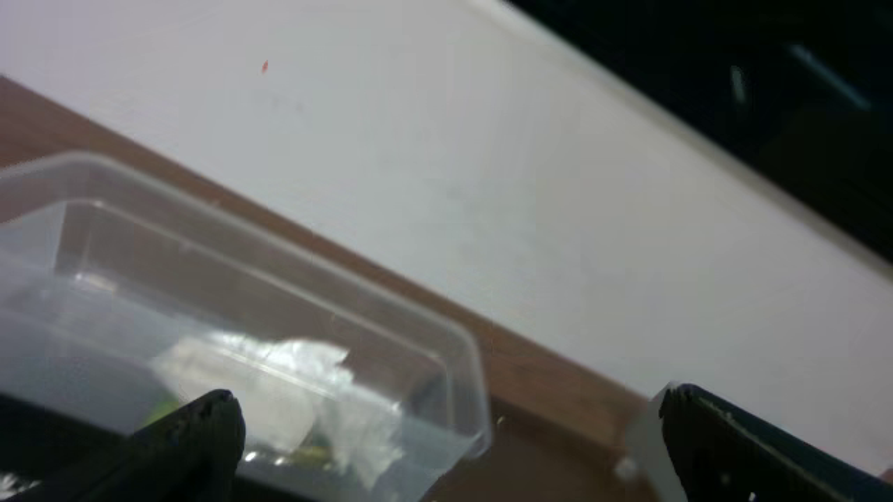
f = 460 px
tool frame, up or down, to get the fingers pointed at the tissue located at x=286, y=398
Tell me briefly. Shift down.
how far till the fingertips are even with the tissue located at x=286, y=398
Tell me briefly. 135 mm forward.
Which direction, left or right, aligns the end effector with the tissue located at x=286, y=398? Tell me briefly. I'm going with left.
